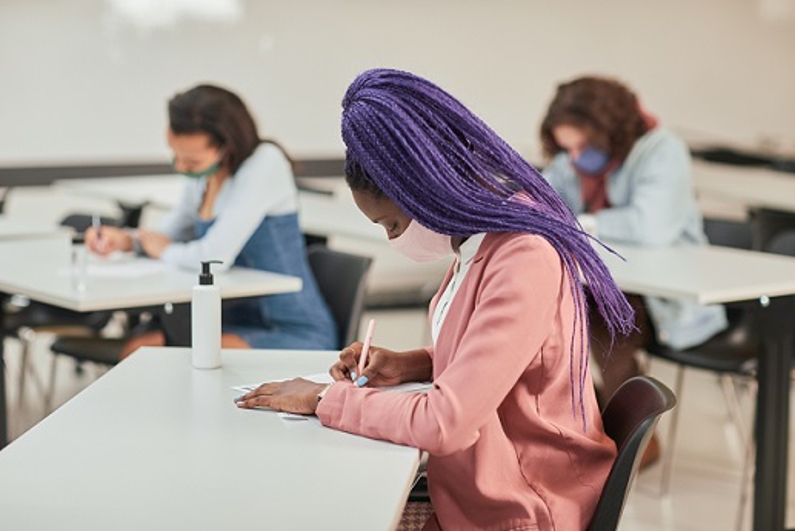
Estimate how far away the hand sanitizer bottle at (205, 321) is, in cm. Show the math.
Endpoints: (206, 261), (205, 369)
Real size ≈ 19.9 cm
Apparent size = √((206 - 205)² + (369 - 261)²) = 108 px
Focal length ≈ 1250 px
Depth = focal length × real size / apparent size = 1250 × 19.9 / 108 = 230.3 cm
